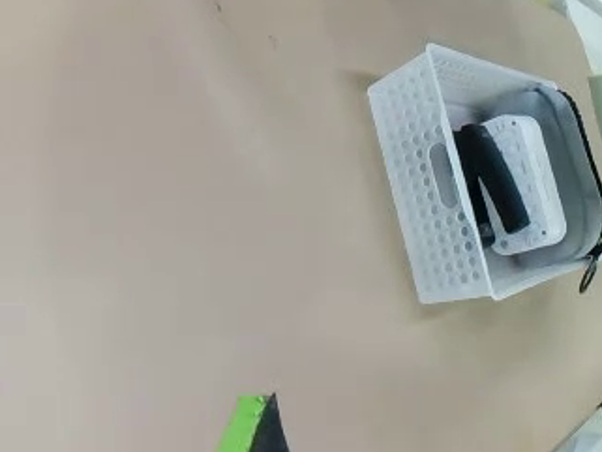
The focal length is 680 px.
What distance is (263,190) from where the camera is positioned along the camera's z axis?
18.11 inches

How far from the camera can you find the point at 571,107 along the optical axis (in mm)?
672

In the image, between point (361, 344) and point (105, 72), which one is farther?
point (361, 344)

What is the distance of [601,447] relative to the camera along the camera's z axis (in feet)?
3.17

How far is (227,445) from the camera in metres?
0.12

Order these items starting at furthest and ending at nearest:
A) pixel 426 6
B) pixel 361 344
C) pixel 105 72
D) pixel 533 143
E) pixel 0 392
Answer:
pixel 426 6, pixel 533 143, pixel 361 344, pixel 105 72, pixel 0 392

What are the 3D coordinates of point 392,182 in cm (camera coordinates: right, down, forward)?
(7.6, -3.6, 56.5)

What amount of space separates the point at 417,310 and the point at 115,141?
28.8 centimetres

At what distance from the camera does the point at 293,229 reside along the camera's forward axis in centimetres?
47.2

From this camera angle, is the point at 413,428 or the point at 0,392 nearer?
the point at 0,392

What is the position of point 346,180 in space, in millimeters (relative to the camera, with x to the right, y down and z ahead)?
(34, -35, 526)

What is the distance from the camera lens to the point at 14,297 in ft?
1.04

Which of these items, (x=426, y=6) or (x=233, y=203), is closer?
(x=233, y=203)

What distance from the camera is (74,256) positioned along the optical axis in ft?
1.14

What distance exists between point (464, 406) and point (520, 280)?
121mm

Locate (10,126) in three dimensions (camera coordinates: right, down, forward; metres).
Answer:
(-0.155, -0.050, 0.336)

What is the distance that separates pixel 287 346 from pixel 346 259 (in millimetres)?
92

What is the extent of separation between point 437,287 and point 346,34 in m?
0.23

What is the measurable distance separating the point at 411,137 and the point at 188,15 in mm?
206

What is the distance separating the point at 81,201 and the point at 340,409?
0.731 feet

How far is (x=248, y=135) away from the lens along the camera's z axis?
462mm

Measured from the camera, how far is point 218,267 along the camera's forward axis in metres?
0.42

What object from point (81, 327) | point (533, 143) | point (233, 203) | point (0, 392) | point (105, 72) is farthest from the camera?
point (533, 143)
